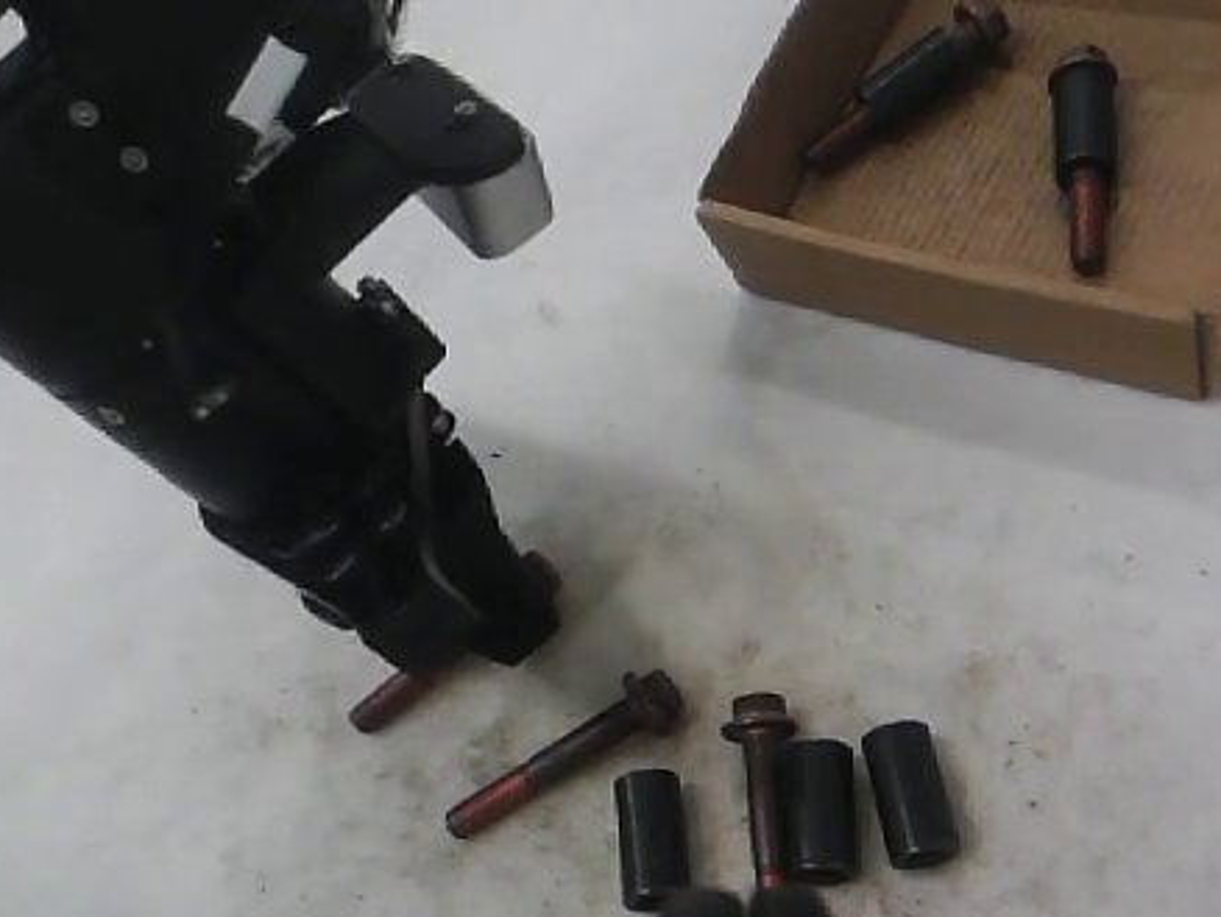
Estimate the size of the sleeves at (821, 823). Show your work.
Actual size ≈ 3.7 cm
Opposite edges: (816, 738), (826, 886)
Size in the image = √((826 - 816)² + (886 - 738)²) = 148 px
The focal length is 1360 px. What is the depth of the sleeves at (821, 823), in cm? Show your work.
Depth = focal length × actual size / size in the image = 1360 × 3.7 / 148 = 34.0 cm
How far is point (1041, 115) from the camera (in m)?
0.43
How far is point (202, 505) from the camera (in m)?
0.33
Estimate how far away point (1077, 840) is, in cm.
33.3
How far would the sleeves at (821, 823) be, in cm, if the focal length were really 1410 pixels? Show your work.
Depth = focal length × actual size / size in the image = 1410 × 3.7 / 148 = 35.2 cm
